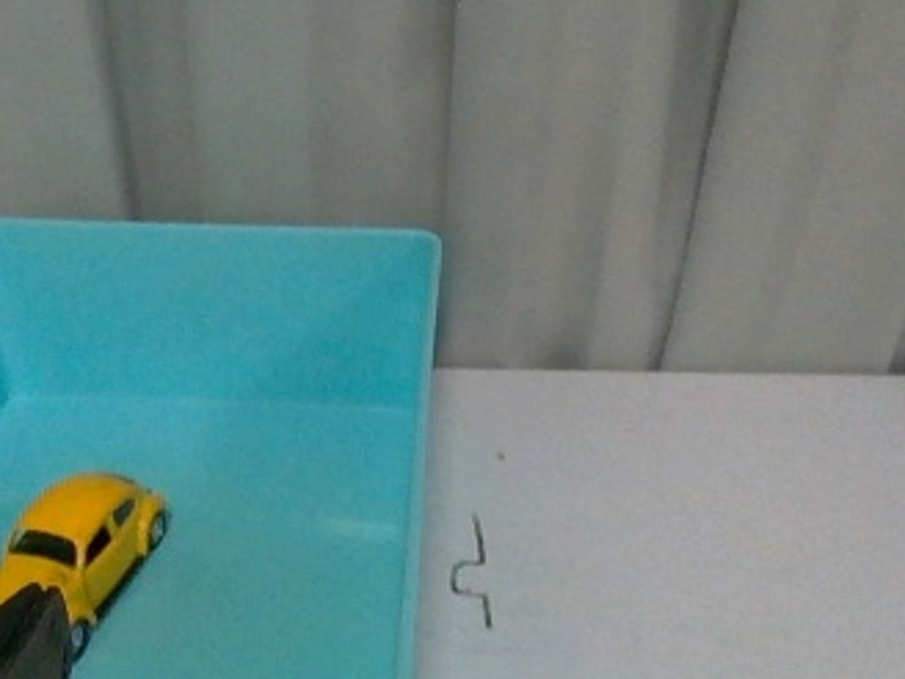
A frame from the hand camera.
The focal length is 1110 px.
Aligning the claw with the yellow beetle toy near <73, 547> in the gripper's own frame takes 131 millimeters to the left and 200 millimeters down.
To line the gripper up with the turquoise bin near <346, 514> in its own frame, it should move 31 millimeters to the left and 244 millimeters down.
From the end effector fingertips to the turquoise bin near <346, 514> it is 407 millimeters.
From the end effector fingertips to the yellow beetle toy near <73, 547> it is 344 millimeters.
